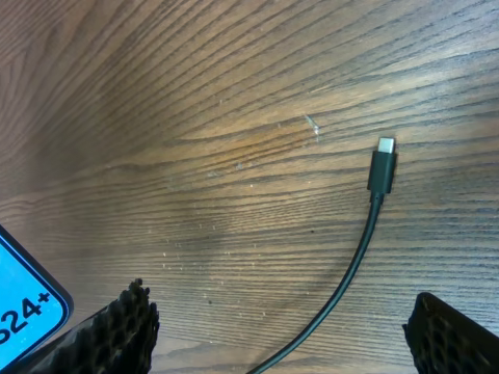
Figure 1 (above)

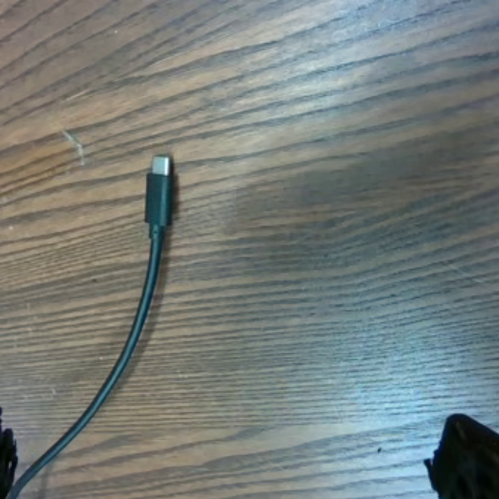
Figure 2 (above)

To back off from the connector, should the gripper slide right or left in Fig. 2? Right
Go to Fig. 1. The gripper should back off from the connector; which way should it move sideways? Left
